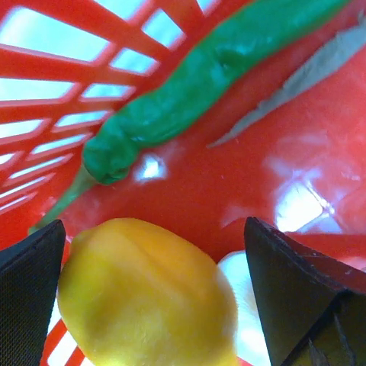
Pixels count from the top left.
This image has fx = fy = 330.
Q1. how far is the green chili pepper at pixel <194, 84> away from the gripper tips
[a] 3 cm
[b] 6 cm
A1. b

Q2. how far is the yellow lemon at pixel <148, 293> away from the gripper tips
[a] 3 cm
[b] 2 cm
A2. a

